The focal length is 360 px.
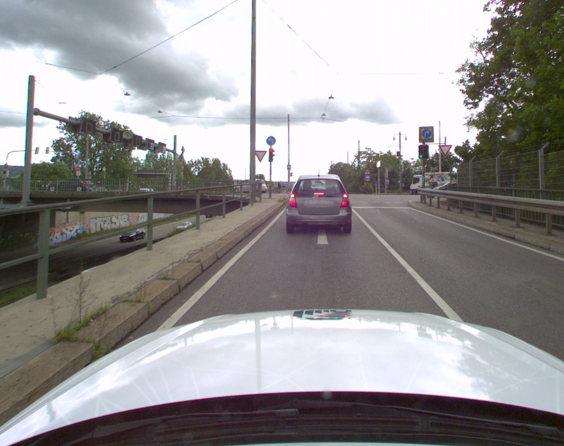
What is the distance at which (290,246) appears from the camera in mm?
7778

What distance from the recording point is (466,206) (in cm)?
1422

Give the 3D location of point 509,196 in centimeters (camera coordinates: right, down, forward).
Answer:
(716, -78, 1064)

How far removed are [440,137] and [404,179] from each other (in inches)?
371

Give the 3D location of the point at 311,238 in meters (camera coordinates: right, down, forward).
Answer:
(0.75, 0.34, 8.77)

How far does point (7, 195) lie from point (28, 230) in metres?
23.4

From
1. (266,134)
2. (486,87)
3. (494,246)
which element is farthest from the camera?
(266,134)

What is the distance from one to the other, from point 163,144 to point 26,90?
1992cm

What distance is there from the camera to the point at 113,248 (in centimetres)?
4604

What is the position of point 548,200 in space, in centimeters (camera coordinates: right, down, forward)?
(608, -49, 762)

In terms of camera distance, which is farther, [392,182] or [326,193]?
[392,182]

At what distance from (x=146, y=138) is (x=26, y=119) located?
15836mm

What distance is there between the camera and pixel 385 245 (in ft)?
25.4

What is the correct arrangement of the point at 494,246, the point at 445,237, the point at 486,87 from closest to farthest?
the point at 494,246, the point at 445,237, the point at 486,87

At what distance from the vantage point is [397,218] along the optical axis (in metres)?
12.8

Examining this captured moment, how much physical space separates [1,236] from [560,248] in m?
50.1

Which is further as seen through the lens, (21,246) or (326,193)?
(21,246)

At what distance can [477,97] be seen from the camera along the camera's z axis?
17.7m

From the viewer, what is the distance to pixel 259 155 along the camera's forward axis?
22.2 m

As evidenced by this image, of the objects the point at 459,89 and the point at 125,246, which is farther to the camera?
the point at 125,246

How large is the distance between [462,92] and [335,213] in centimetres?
1350

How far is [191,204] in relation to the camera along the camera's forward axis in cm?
2622

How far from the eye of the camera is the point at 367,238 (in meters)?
8.70
